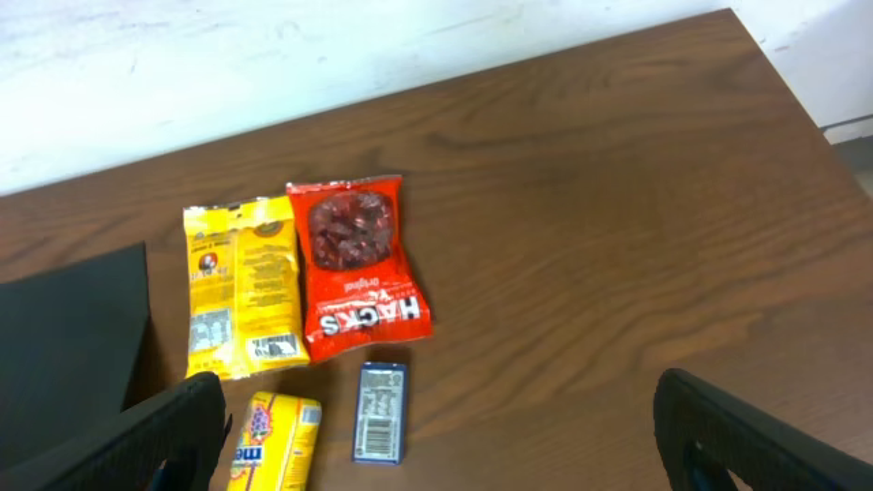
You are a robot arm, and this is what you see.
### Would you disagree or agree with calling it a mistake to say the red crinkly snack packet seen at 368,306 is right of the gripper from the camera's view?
agree

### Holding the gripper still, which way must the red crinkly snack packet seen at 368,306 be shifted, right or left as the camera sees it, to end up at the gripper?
right

